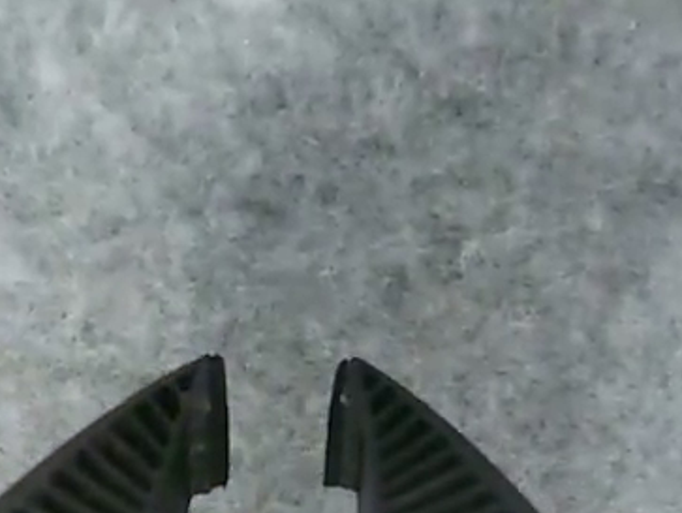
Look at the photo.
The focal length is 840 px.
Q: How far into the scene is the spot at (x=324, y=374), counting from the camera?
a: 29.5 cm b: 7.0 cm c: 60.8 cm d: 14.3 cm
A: d: 14.3 cm
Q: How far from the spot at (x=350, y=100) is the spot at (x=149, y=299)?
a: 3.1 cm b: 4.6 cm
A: b: 4.6 cm
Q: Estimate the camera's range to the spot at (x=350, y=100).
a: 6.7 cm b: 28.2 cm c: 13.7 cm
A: c: 13.7 cm
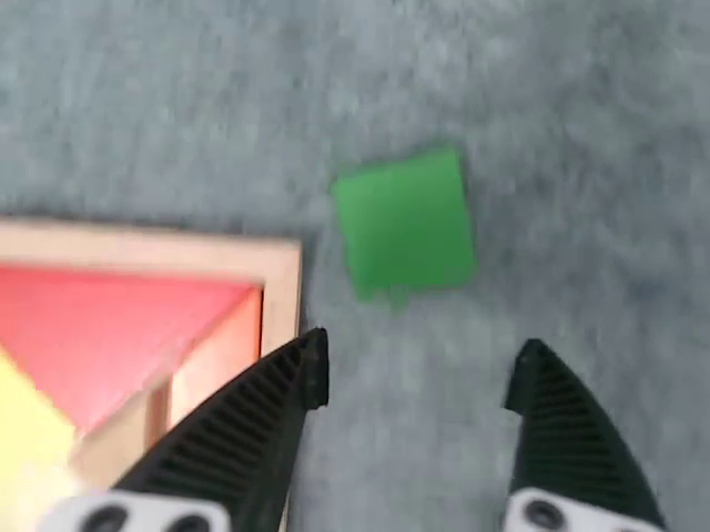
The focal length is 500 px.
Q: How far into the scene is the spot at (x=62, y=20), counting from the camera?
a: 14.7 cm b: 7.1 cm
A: a: 14.7 cm
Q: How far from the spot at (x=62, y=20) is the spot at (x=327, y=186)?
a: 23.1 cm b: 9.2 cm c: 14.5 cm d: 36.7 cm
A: b: 9.2 cm
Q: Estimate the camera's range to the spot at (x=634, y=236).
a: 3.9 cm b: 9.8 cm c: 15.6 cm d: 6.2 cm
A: c: 15.6 cm
